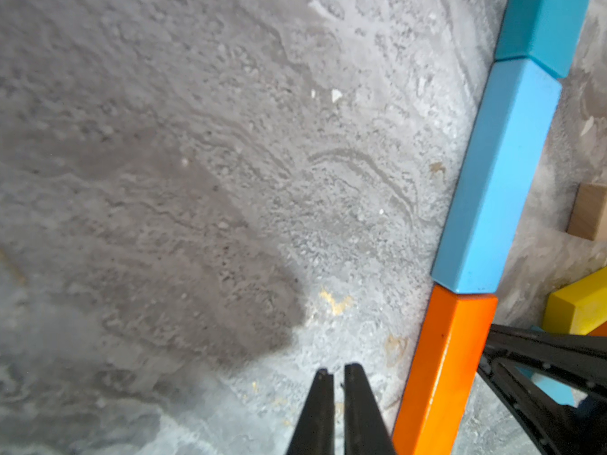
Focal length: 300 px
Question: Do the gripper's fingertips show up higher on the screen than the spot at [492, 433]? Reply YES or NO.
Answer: YES.

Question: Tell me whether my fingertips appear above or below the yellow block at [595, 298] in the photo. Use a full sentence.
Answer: In the photo, the fingertips are below the yellow block at [595, 298].

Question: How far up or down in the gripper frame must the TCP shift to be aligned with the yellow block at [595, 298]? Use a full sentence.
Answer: The gripper's vertical error to the yellow block at [595, 298], expressed in its own frame, is 1.9 inches down.

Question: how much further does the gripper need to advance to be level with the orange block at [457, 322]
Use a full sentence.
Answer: To be level with the orange block at [457, 322], the gripper must still advance 1.2 inches.

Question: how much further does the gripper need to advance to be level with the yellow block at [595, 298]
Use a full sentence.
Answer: To be level with the yellow block at [595, 298], the gripper must still advance 3.3 inches.

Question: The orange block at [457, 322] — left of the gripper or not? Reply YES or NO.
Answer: NO.

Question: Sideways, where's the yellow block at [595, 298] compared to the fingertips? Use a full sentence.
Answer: The left-right offset of the yellow block at [595, 298] with respect to the end effector is 6.4 inches right.

